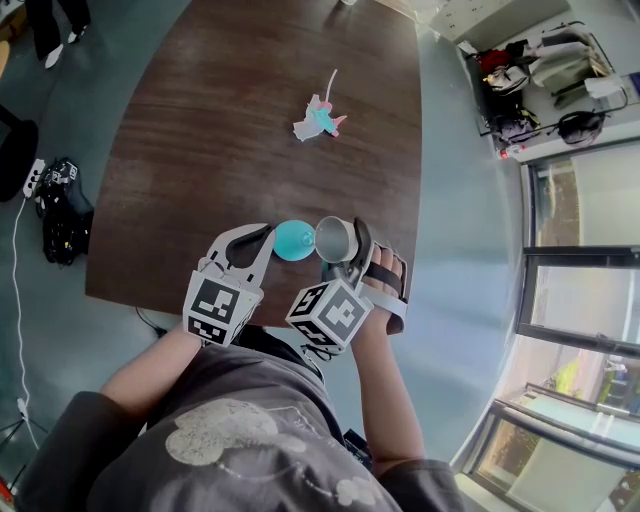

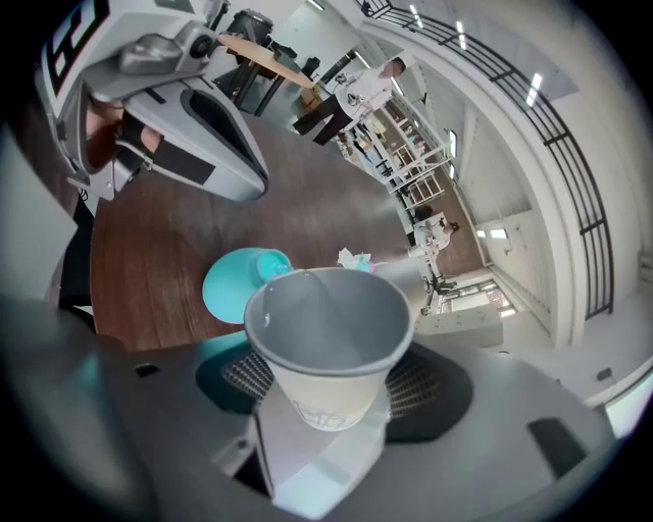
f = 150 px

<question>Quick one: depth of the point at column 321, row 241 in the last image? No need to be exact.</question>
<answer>Somewhere near 36 centimetres.</answer>
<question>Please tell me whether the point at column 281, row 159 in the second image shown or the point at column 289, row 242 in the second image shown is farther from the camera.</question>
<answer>It would be the point at column 281, row 159 in the second image shown.</answer>
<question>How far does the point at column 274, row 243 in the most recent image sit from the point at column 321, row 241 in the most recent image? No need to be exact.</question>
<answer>The distance is about 12 centimetres.</answer>
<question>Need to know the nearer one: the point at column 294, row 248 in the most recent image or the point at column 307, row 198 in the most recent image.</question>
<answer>It's the point at column 294, row 248 in the most recent image.</answer>
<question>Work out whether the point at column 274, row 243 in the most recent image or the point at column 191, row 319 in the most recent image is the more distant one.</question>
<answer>The point at column 274, row 243 in the most recent image is the more distant one.</answer>
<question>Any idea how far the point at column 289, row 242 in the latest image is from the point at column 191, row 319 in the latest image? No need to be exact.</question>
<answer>About 21 centimetres, straight-line.</answer>
